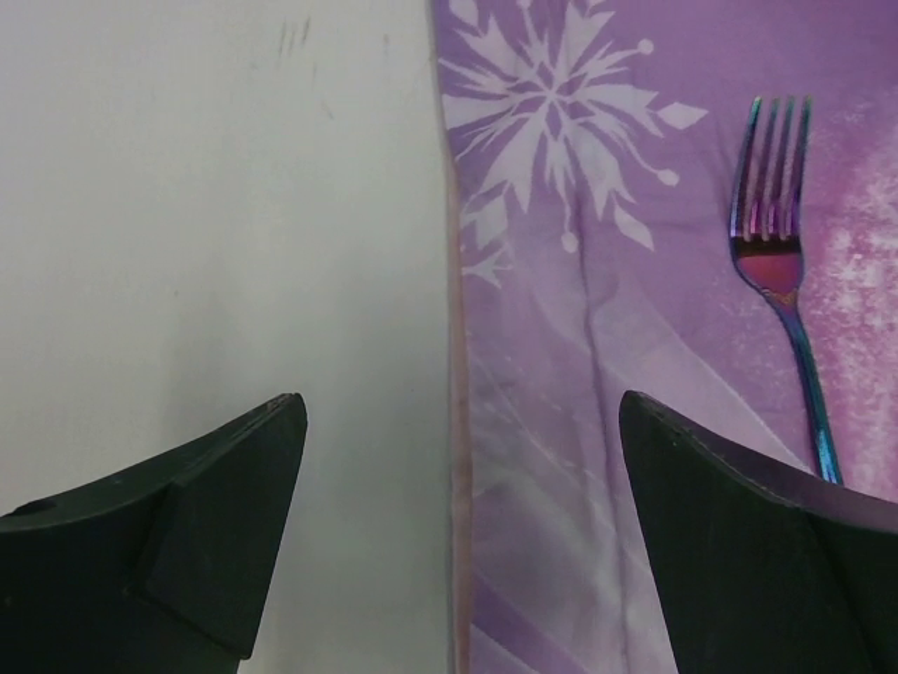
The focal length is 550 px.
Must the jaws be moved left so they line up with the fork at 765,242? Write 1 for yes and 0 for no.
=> 0
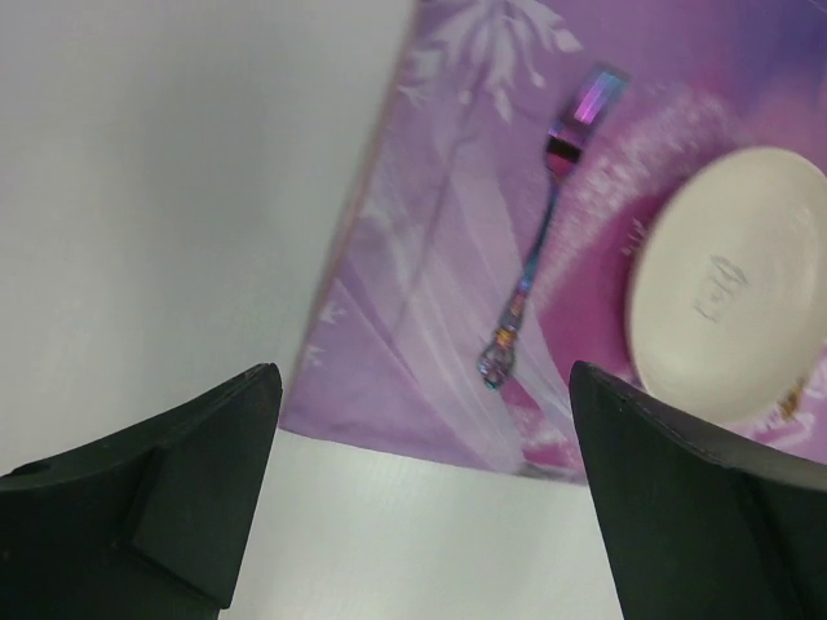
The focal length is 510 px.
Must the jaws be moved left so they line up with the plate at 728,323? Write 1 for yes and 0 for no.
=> 0
